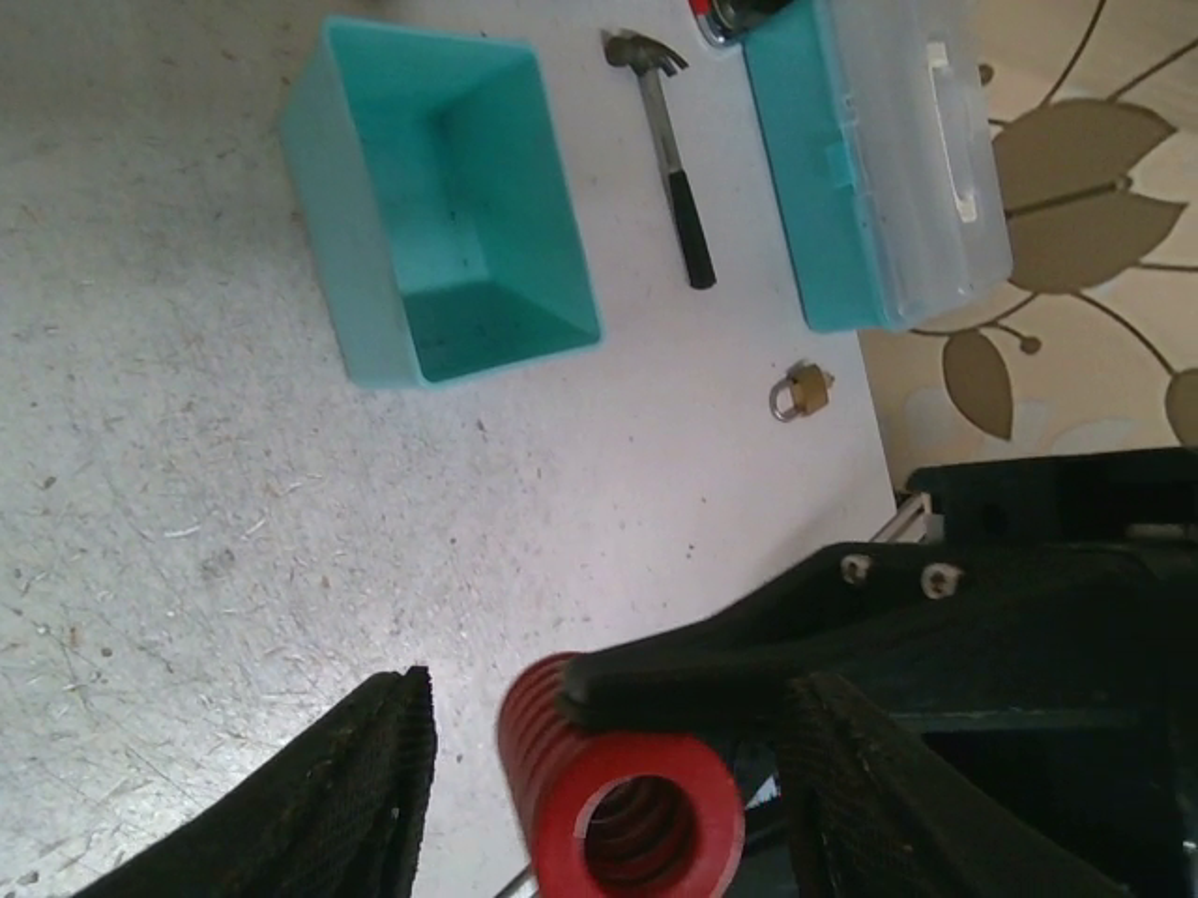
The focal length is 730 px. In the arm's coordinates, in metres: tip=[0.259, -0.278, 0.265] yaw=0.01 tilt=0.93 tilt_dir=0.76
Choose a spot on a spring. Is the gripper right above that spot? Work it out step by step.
Spring: at (618, 807)
Where the gripper would land: (585, 708)
Error right in the picture: about 0.011 m
Error up in the picture: about -0.016 m
Picture right, in the arm's axes = (cos(yaw), sin(yaw)) = (cos(0.01), sin(0.01)) = (1.000, 0.010)
Picture up, in the arm's axes = (-sin(yaw), cos(yaw)) = (-0.010, 1.000)
Move = error right * picture right + error up * picture up = 0.011 * (1.000, 0.010) + (-0.016) * (-0.010, 1.000) = (0.011, -0.016) m
Target = tip + move = (0.259, -0.278) + (0.011, -0.016) = (0.270, -0.294) m
Distance to move = sqrt(0.011^2 + (-0.016)^2) = 0.019 m
Lined up (within 0.02 m)? 0.019 < 0.02, so yes
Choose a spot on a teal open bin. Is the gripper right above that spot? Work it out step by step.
Teal open bin: at (452, 208)
Where the gripper would land: (585, 708)
Error right in the picture: about 0.120 m (measured in the arm's xy plane; from this camera angle, the point appears left of the landing spot)
Error up in the picture: about 0.203 m
Picture right, in the arm's axes = (cos(yaw), sin(yaw)) = (cos(0.01), sin(0.01)) = (1.000, 0.010)
Picture up, in the arm's axes = (-sin(yaw), cos(yaw)) = (-0.010, 1.000)
Move = error right * picture right + error up * picture up = 0.120 * (1.000, 0.010) + 0.203 * (-0.010, 1.000) = (0.118, 0.204) m
Target = tip + move = (0.259, -0.278) + (0.118, 0.204) = (0.377, -0.074) m
Distance to move = sqrt(0.118^2 + 0.204^2) = 0.236 m
Lined up (within 0.02 m)? 0.236 >= 0.02, so no
